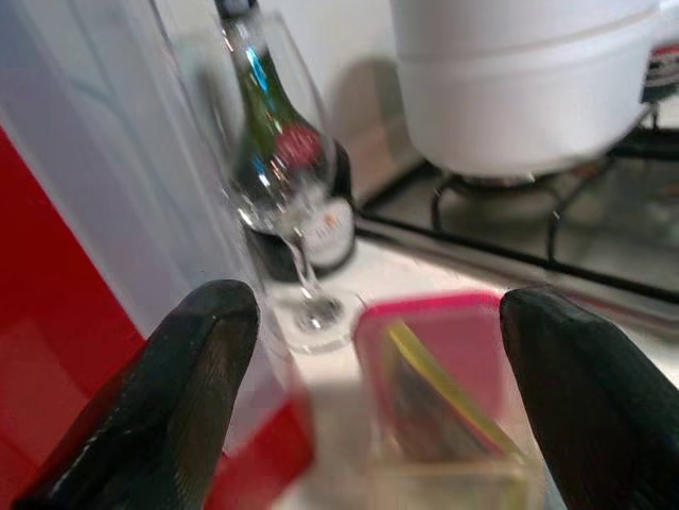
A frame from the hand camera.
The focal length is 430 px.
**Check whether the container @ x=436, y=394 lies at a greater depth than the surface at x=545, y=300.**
yes

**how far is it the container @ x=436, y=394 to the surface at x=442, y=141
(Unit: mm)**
Roughly 246mm.

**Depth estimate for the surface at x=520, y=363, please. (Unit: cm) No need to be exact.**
I'd estimate 9cm.

